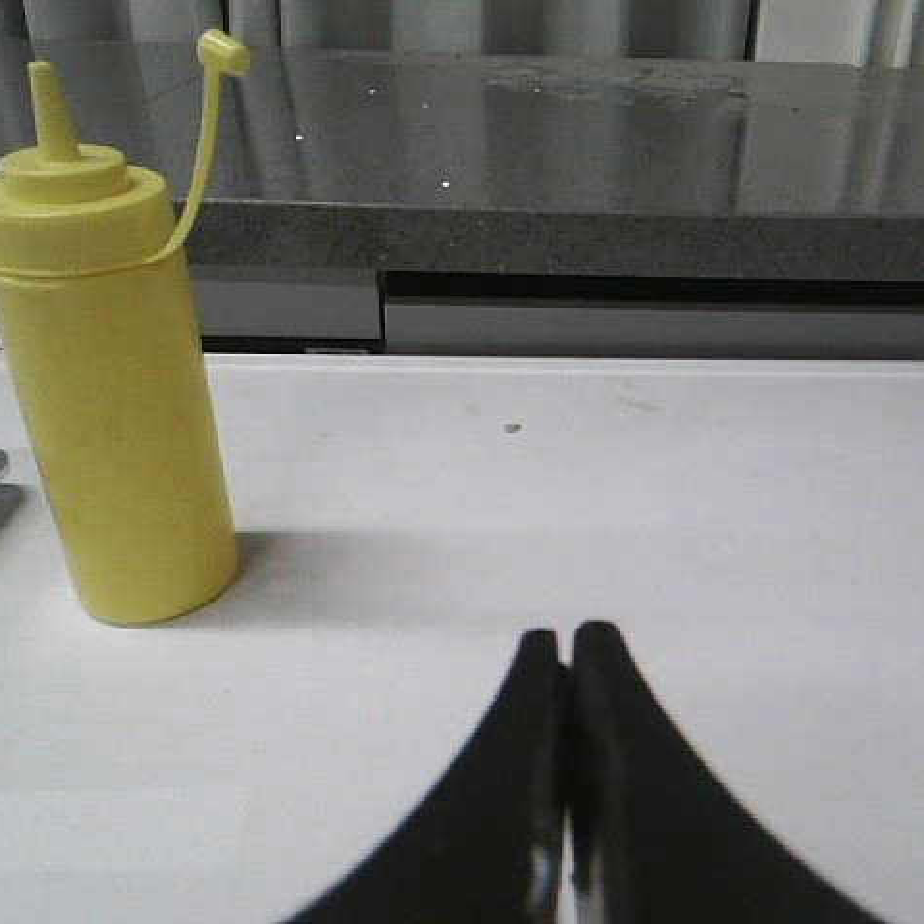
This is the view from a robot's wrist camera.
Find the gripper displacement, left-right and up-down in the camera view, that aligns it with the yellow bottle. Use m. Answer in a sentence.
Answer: Lining up the fingers on the yellow bottle means moving them 0.156 meters to the left and 0.016 meters up.
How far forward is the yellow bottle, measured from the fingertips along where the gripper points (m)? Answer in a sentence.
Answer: Along where the gripper points, the separation between its tips and the yellow bottle is 0.200 meters.
